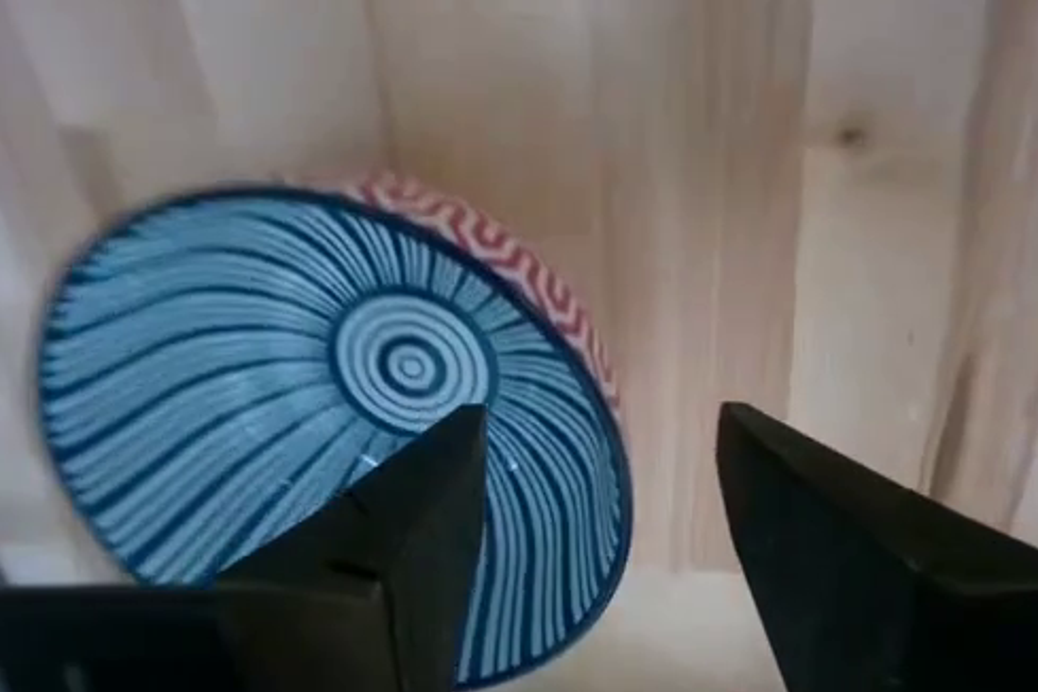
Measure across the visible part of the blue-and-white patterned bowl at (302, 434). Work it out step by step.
Actual size ≈ 11.4 cm
Edge pixels: (45, 304), (630, 503)
Size in the image = √((630 − 45)² + (503 − 304)²) = 618 px
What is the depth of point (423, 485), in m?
0.076
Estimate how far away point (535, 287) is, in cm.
11.6
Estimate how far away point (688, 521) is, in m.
0.191
